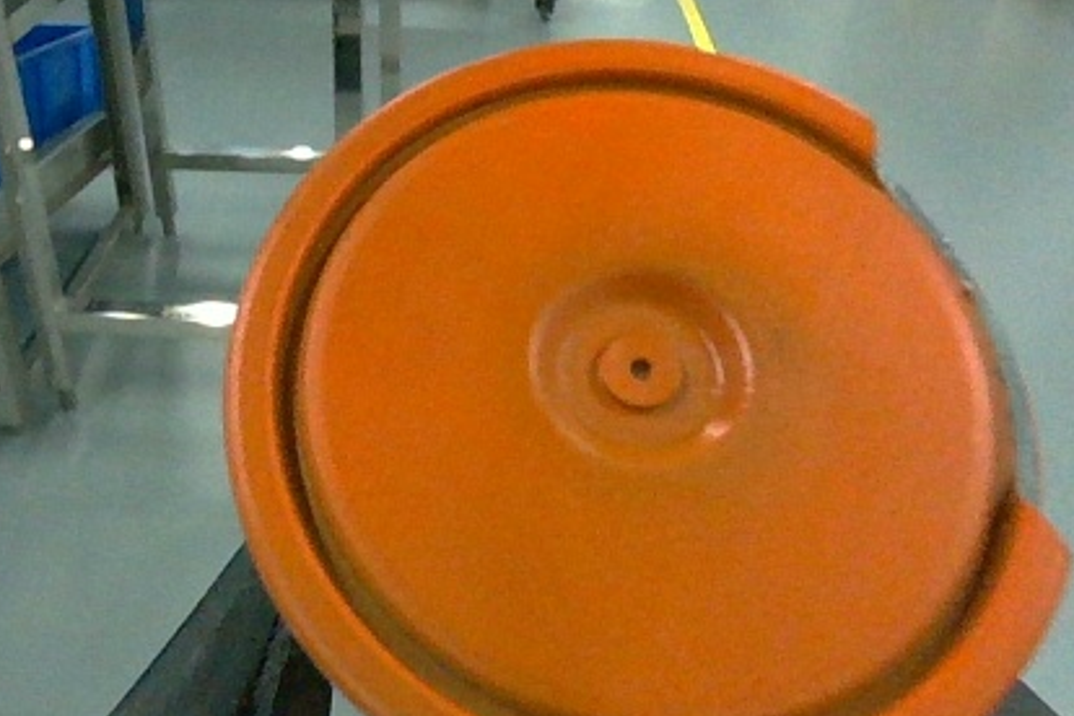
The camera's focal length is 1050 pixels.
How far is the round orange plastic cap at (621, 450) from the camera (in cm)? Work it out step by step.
Actual size ≈ 4.8 cm
Edge pixels: (263, 575), (981, 326)
Size in pixels = √((981 - 263)² + (575 - 326)²) = 760 px
Depth = focal length × actual size / size in pixels = 1050 × 4.8 / 760 = 6.6 cm
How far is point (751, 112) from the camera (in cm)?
6.8
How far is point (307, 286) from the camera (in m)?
0.067
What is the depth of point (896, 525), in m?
0.066
